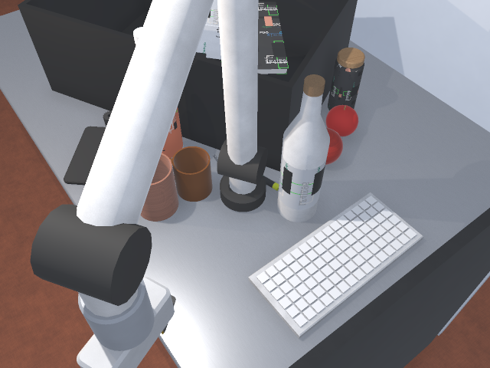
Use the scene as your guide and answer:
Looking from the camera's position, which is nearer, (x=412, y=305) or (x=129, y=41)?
(x=412, y=305)

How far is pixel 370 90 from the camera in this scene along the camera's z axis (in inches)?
44.29

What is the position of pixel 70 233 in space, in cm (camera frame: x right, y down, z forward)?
(-14.0, 4.0, 37.6)

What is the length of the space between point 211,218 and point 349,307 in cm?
29.6

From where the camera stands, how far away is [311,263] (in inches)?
31.86

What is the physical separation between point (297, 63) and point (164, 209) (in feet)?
1.815

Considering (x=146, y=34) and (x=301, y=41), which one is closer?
(x=146, y=34)

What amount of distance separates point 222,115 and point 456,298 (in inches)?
29.40

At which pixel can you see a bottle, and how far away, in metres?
[304,156], 0.742 metres

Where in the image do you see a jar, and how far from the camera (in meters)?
[346, 77], 0.979 meters

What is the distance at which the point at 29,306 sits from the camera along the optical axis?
1.745 meters

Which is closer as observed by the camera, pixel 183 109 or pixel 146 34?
pixel 146 34

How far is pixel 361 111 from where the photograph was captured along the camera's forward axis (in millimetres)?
1077

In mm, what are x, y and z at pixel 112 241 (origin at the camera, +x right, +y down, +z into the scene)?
(-104, 45, 371)

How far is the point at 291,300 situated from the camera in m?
0.767

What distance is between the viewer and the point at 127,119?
39.7 cm

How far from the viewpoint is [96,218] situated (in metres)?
0.382

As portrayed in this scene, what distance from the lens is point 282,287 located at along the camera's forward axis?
78.0 centimetres

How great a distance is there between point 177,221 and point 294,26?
592 millimetres
